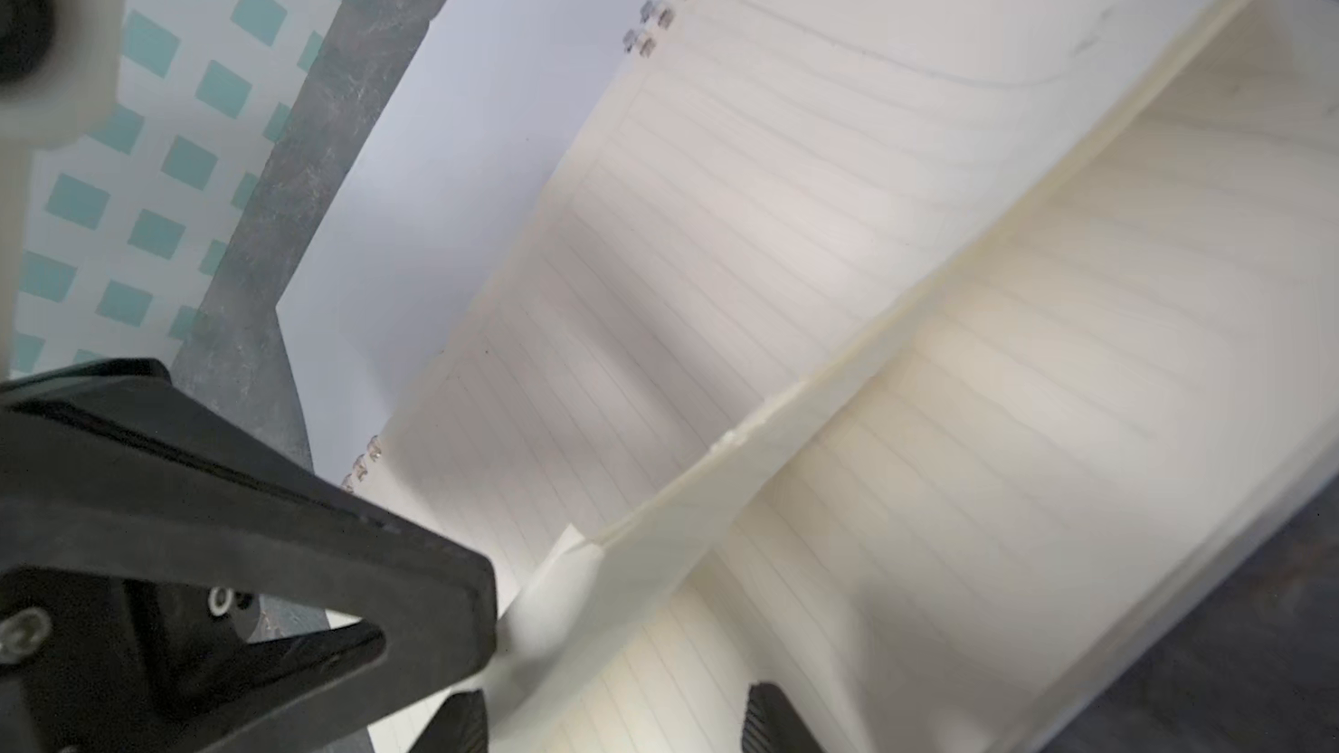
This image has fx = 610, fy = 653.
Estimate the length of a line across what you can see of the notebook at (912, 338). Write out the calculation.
Physical size ≈ 20.9 cm
Edge pixels: (632, 36), (1174, 620)
Apparent size = √((1174 - 632)² + (620 - 36)²) = 797 px
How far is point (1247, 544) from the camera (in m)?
0.092
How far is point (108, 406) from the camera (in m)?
0.096
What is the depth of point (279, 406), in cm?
33.5
